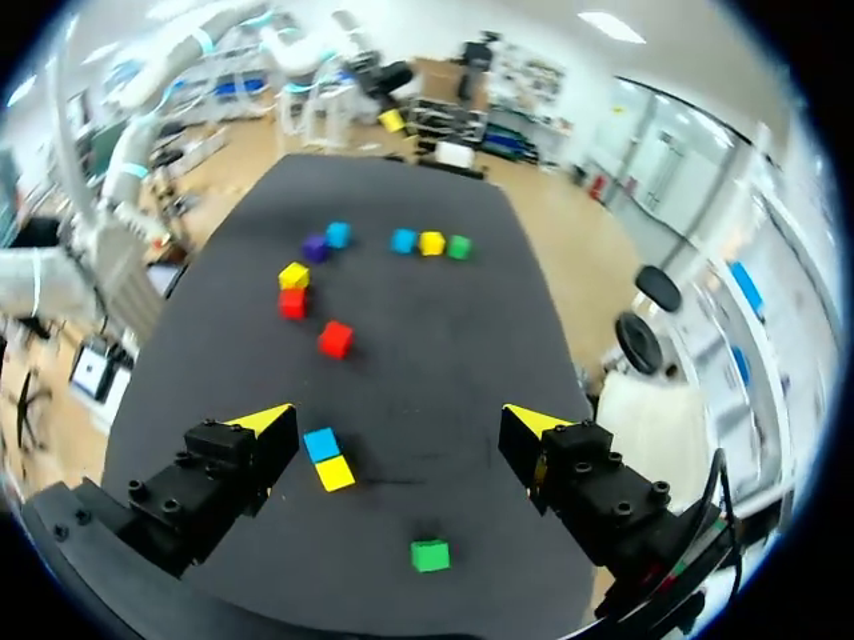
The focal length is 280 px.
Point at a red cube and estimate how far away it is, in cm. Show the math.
Location: (336, 339)
Edge pixels: (328, 355), (343, 324)
Span in the image = sqrt((343 - 328)**2 + (355 - 324)**2) = 34 px
Physical span ~ 4.3 cm
Depth = focal length * physical span / span in the image = 280 * 4.3 / 34 = 35.4 cm
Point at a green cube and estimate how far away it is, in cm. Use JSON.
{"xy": [461, 246], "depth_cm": 50.3}
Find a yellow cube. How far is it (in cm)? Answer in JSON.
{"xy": [336, 476], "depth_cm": 23.3}
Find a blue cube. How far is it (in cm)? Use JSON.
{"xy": [322, 446], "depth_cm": 24.9}
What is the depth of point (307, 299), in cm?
39.4
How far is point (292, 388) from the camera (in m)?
0.308
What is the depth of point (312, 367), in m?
0.333
